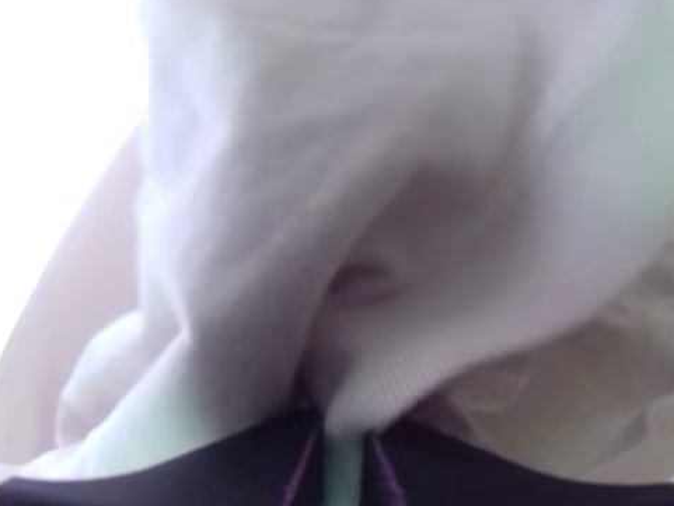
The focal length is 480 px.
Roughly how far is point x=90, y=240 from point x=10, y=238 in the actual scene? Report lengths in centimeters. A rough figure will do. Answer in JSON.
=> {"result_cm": 28}
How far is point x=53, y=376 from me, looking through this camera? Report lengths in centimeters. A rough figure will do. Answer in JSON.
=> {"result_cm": 32}
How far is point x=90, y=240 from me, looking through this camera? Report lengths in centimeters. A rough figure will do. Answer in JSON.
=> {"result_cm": 38}
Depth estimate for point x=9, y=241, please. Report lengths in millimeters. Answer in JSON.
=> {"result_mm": 543}
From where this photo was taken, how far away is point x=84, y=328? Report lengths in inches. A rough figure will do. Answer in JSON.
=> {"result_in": 13}
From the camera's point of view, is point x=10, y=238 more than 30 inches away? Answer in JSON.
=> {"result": false}
